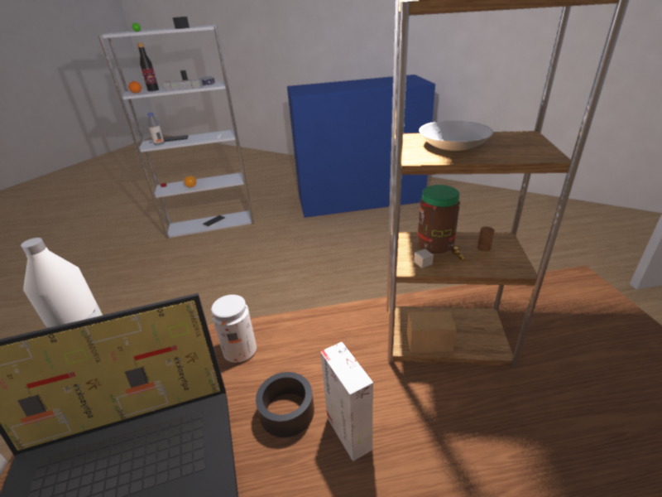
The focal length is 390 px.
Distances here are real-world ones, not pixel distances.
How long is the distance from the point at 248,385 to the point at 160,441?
175 millimetres

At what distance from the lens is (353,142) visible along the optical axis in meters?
2.405

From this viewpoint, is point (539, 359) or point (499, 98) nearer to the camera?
point (539, 359)

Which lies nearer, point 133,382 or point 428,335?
point 133,382

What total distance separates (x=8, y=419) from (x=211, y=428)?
31.9 cm

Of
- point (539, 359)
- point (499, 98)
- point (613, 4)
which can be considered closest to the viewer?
point (539, 359)

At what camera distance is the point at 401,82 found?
0.498 m

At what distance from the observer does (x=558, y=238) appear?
7.370ft

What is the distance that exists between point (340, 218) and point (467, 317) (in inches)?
70.41

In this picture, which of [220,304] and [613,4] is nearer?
[220,304]

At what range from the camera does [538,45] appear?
7.620 ft

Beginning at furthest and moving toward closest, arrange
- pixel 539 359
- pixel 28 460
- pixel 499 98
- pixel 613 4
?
pixel 499 98, pixel 613 4, pixel 539 359, pixel 28 460

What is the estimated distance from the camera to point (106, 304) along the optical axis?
197.5 cm

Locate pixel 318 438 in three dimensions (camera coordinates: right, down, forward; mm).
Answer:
(-22, 324, 662)

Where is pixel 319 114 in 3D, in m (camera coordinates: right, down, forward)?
(-0.066, -0.786, 2.281)

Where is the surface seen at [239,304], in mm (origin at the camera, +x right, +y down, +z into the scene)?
(-180, 110, 763)

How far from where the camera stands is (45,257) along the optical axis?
0.662m

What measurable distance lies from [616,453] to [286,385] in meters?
0.550

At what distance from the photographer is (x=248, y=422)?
0.693 m

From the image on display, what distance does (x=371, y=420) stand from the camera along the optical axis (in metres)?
0.592

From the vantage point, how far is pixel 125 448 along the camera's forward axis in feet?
2.139

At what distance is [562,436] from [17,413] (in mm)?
892

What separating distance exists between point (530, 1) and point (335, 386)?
55.4cm
